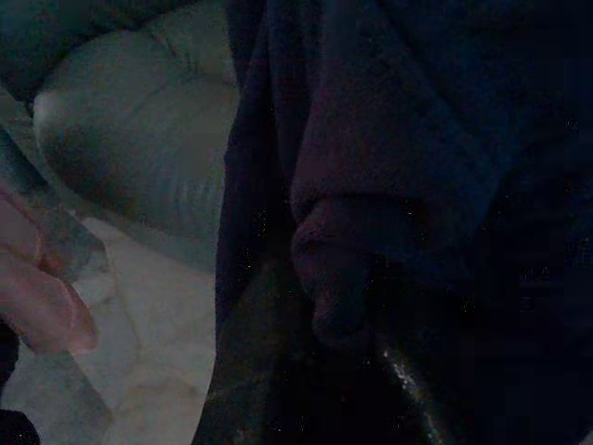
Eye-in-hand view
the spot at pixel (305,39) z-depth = 65 mm
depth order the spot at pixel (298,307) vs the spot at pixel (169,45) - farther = the spot at pixel (169,45)
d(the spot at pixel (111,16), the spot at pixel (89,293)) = 530 mm
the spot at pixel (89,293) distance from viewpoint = 779 mm
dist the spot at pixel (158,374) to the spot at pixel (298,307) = 745 mm
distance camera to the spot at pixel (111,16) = 558 mm
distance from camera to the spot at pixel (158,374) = 703 mm
